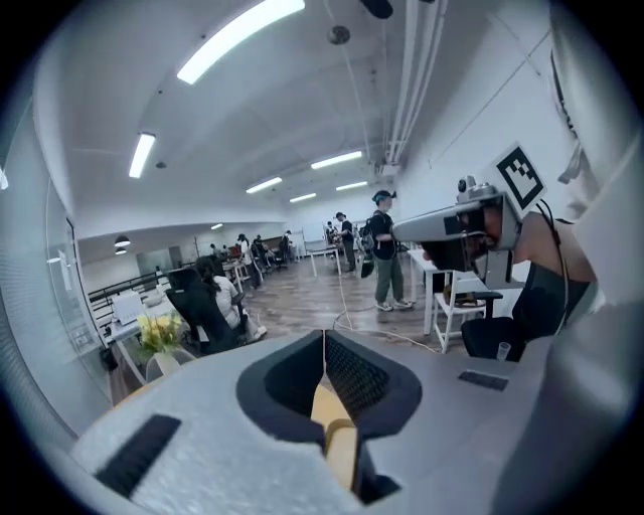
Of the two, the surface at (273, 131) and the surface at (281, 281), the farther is the surface at (281, 281).
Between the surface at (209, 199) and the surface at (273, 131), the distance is 279 centimeters.
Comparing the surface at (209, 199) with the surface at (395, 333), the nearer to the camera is the surface at (395, 333).
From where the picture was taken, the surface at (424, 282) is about 263 centimeters away.
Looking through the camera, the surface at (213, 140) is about 244 centimeters away.
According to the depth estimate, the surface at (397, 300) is 218 centimeters from the camera.
